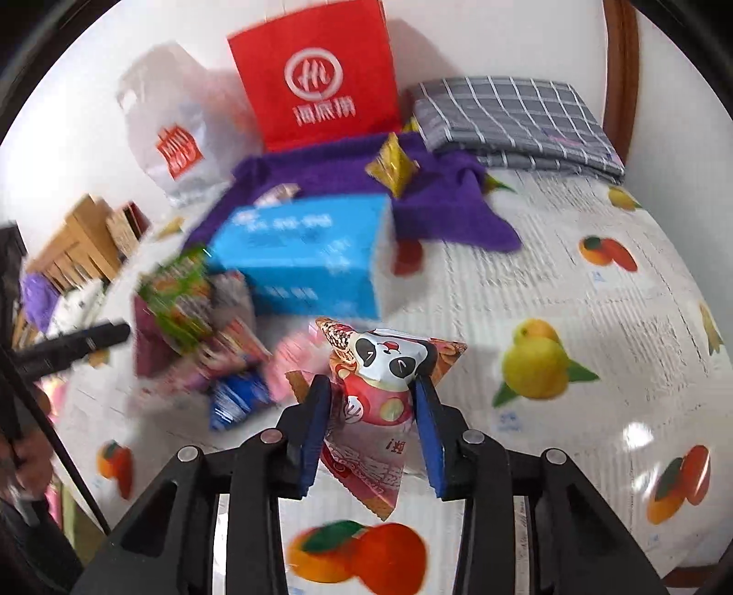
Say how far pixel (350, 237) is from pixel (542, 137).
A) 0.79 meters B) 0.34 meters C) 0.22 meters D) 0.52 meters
B
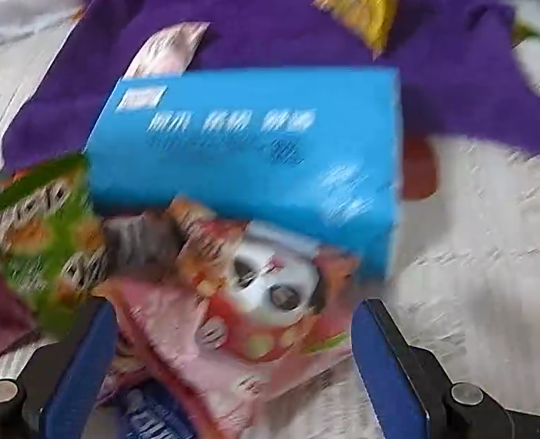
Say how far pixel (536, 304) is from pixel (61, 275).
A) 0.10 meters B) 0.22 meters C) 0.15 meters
B
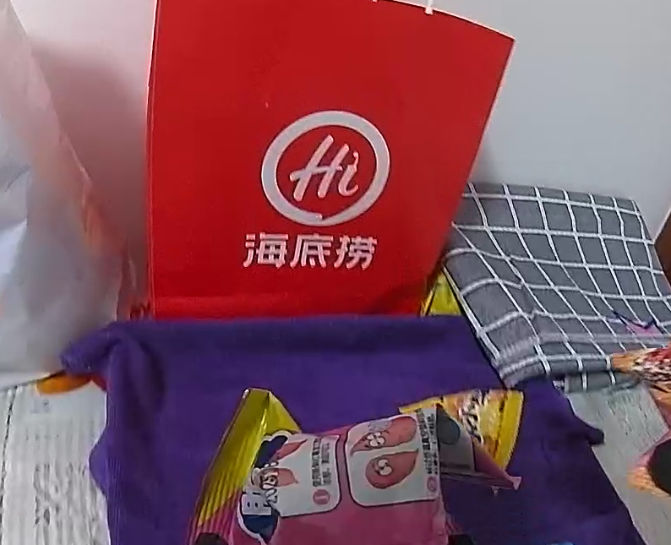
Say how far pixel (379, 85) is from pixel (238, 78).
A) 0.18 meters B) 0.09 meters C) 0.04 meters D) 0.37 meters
B
